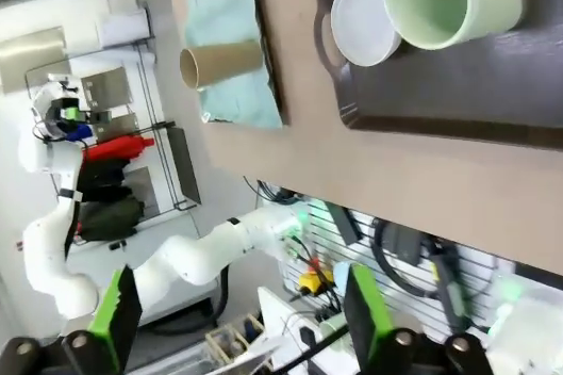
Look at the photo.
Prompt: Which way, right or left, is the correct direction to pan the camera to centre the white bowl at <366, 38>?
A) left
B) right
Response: B

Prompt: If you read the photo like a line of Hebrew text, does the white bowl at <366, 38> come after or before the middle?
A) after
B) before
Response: B

